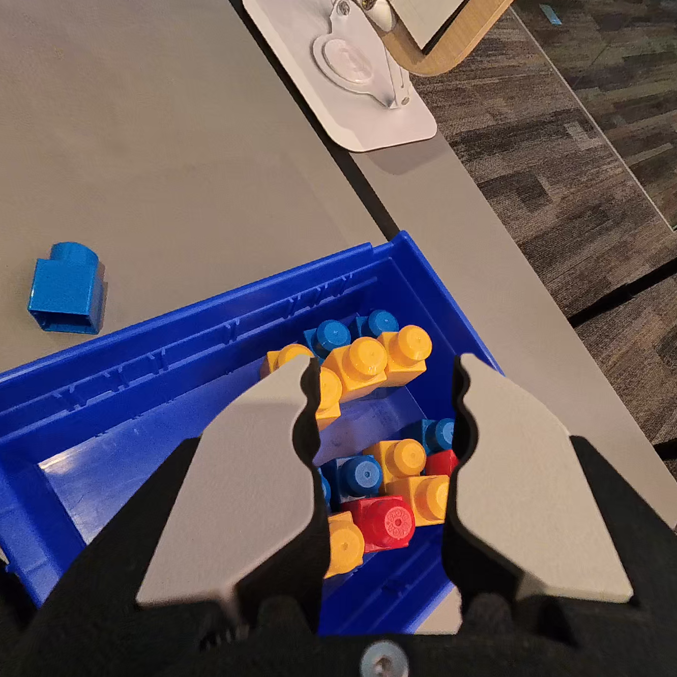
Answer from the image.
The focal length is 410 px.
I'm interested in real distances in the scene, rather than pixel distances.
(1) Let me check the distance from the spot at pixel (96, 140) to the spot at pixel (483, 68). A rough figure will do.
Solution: I get 229 cm.
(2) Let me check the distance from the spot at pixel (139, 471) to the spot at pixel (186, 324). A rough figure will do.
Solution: I get 12 cm.
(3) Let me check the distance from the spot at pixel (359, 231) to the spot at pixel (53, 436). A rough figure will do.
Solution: I get 31 cm.
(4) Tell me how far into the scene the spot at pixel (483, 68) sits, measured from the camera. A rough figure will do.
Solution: It's about 212 cm away.
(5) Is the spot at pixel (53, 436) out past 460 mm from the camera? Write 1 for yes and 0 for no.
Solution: 0
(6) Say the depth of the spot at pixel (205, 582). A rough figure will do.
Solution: Depth: 6 cm.
